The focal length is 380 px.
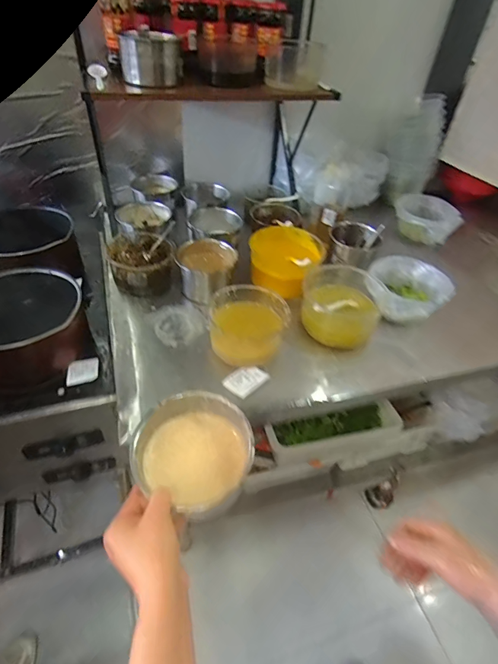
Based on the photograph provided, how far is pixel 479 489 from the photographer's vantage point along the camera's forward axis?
1422mm

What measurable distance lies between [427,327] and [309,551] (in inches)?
31.71

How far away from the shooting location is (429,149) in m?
1.25

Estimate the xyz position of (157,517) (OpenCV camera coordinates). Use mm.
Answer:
(-86, 176, 362)

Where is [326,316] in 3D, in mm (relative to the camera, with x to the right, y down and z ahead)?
(155, -30, 765)

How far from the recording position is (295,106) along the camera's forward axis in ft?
3.27

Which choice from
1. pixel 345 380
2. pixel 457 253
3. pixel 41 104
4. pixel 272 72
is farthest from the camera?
pixel 457 253

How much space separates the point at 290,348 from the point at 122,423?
0.35 meters

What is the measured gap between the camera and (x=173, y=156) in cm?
129.4

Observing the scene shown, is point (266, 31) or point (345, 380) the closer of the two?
point (345, 380)

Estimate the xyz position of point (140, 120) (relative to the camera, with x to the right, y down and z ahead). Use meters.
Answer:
(-0.352, -0.683, 1.236)

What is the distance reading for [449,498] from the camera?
4.606 ft

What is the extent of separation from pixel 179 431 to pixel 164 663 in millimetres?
230

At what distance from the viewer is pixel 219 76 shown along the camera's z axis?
84.0 cm

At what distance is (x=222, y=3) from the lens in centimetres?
85.2

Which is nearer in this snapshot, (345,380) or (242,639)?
(345,380)

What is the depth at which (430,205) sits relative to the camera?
1224mm

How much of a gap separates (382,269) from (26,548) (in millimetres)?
1339

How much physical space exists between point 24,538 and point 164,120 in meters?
1.40

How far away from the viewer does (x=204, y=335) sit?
2.579ft

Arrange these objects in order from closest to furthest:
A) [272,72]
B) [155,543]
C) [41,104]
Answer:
[155,543]
[272,72]
[41,104]

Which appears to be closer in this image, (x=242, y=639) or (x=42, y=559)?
(x=242, y=639)

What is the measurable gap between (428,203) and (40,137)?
1165mm
